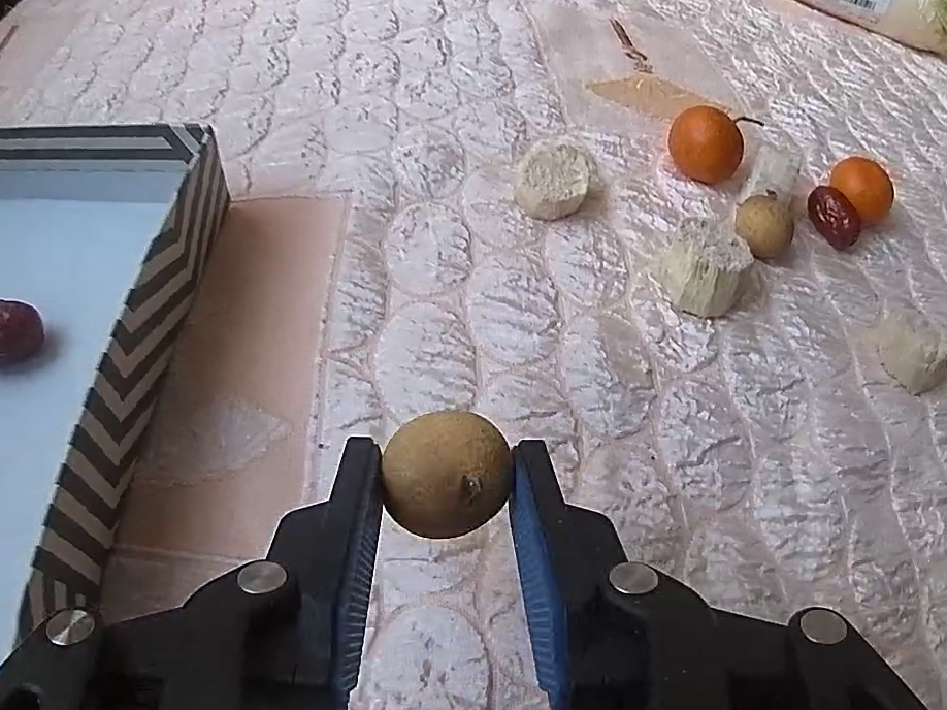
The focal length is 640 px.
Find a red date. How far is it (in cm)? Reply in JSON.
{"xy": [4, 333], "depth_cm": 16.8}
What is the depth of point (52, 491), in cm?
11.8
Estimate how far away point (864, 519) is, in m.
0.159
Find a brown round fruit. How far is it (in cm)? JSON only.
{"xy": [448, 475], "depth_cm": 10.7}
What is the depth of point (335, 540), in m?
0.089
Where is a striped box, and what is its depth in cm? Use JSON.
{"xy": [141, 297], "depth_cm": 15.9}
